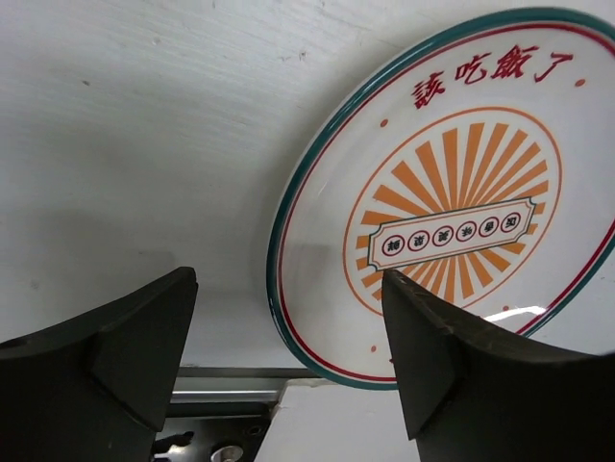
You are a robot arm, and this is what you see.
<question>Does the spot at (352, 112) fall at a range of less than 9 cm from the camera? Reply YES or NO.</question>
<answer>NO</answer>
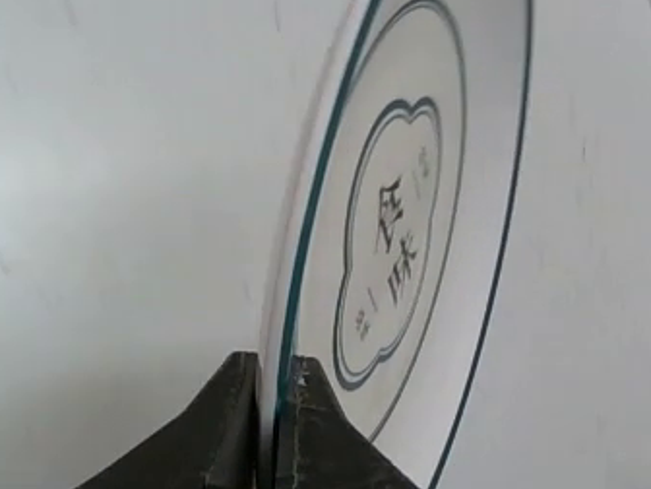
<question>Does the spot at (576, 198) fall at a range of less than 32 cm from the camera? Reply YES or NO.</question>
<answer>NO</answer>
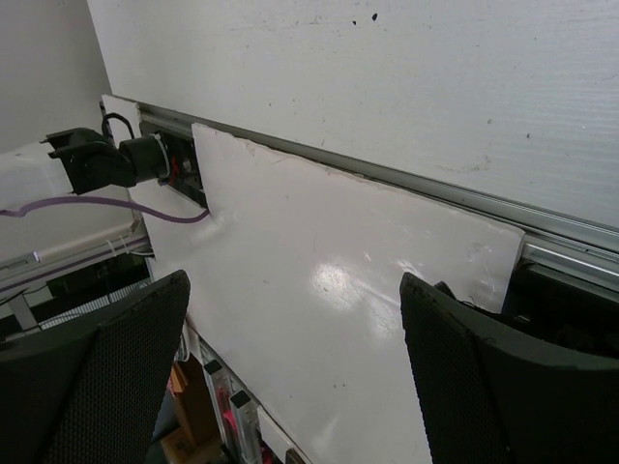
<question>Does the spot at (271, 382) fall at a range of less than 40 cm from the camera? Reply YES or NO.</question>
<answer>NO</answer>
